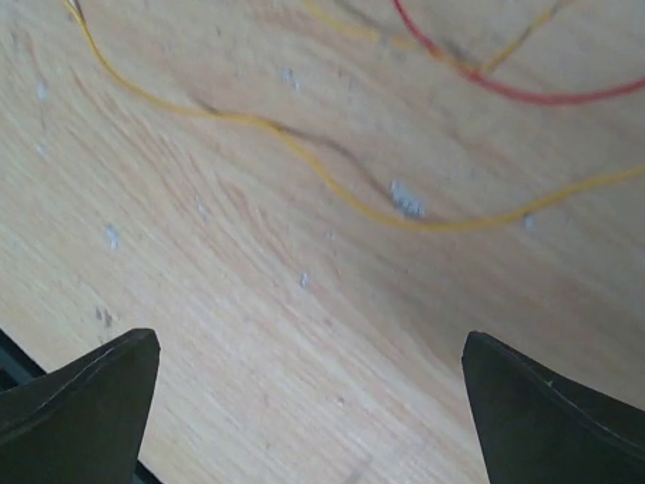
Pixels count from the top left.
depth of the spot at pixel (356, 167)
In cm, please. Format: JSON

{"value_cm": 22.8}

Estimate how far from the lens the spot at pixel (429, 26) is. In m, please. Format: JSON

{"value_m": 0.221}

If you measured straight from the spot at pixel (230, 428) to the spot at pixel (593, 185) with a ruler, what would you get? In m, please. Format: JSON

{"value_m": 0.176}

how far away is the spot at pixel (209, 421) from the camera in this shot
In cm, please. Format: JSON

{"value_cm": 24.4}

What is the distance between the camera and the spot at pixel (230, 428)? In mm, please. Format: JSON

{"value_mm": 240}

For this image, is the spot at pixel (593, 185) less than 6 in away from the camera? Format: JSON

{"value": false}

